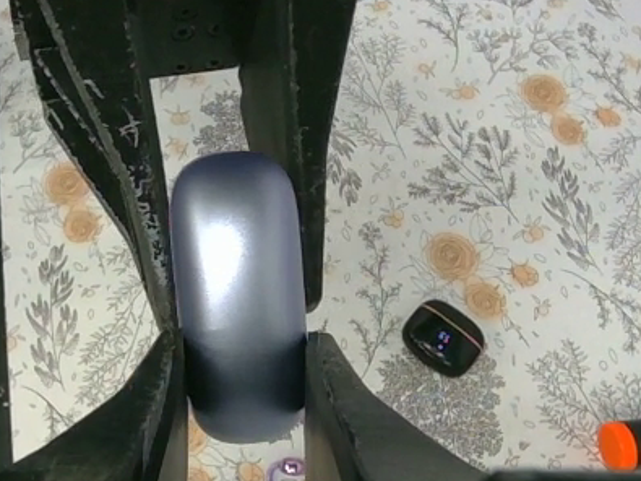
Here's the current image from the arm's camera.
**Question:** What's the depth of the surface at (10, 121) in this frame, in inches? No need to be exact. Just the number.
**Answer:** 22

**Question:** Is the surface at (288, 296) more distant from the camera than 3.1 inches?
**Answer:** yes

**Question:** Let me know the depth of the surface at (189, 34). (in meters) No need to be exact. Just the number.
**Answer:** 0.19

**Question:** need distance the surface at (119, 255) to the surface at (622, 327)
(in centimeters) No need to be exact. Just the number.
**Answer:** 38

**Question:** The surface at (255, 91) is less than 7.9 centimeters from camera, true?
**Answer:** no

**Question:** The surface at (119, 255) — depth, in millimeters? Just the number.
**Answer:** 520

